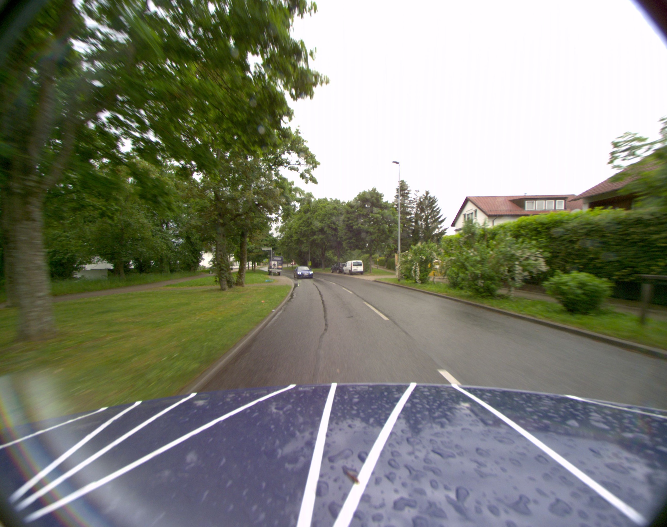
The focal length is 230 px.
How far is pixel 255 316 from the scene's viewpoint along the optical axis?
283 inches

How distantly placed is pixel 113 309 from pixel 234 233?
757 cm

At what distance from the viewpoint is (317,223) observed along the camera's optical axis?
38.7 meters

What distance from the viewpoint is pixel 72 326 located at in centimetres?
581

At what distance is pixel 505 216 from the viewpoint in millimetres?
28982

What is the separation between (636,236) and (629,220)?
0.55 m

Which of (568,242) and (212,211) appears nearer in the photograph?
(568,242)

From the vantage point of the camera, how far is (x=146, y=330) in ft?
17.3

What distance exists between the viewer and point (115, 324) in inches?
238

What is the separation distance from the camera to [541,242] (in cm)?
923

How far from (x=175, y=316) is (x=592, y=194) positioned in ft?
85.0

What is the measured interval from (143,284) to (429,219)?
43.8 metres

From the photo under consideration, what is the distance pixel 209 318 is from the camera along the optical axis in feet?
22.0

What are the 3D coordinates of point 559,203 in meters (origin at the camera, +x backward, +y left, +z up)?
(-30.04, -28.80, 8.07)

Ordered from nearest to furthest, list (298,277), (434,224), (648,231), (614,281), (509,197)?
(648,231) → (614,281) → (298,277) → (509,197) → (434,224)

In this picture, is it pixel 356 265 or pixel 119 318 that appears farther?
pixel 356 265

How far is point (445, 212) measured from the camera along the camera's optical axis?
41.4 metres

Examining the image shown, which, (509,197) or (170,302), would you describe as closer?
(170,302)

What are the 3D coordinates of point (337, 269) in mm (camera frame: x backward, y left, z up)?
(-34657, -408, -492)

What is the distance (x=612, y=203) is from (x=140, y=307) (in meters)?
29.1

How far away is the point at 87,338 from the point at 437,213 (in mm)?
45594

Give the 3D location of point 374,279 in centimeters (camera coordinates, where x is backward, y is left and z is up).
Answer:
(-2115, -359, -125)

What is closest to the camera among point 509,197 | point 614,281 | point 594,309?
point 594,309
